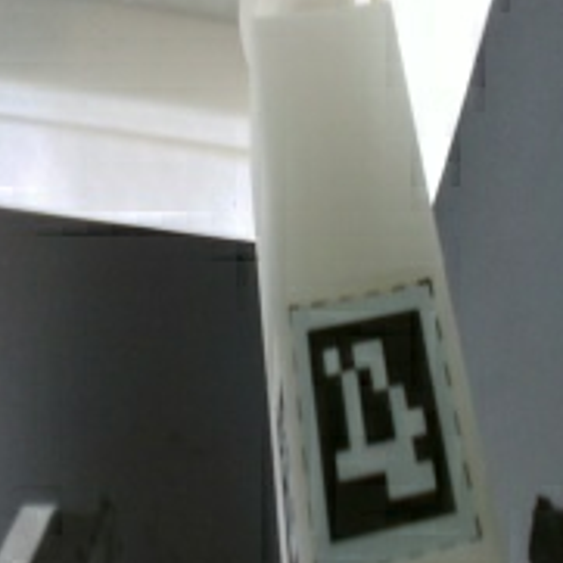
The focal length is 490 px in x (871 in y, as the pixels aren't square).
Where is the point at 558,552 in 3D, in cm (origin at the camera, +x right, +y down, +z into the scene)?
(4.3, 2.4, 7.6)

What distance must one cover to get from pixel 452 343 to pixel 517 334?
166 mm

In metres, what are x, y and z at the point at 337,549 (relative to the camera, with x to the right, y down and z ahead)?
(0.008, 0.023, 0.074)

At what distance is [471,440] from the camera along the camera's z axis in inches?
3.12

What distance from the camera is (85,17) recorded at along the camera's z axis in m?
0.15

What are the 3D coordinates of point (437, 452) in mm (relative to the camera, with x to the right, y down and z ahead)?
(25, 15, 78)

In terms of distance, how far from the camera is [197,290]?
215 mm

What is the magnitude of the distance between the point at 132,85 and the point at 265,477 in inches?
7.14

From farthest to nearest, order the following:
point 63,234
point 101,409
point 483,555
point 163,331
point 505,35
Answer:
point 101,409 > point 163,331 > point 63,234 > point 505,35 > point 483,555

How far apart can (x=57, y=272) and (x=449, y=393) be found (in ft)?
0.59

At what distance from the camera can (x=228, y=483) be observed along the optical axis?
0.956 feet

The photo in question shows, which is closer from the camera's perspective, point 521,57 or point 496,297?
point 521,57

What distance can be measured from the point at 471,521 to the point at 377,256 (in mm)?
29

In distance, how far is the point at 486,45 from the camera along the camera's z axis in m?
0.16

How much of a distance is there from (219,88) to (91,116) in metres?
0.04

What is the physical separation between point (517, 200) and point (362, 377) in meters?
0.14

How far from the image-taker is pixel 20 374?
0.799 ft

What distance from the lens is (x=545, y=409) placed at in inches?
10.09

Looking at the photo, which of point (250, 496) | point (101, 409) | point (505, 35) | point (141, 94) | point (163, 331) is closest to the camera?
point (141, 94)

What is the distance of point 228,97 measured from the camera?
14.0 cm

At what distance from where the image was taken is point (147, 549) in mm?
331

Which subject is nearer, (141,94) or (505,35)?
(141,94)

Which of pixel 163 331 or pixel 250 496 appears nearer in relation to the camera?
pixel 163 331
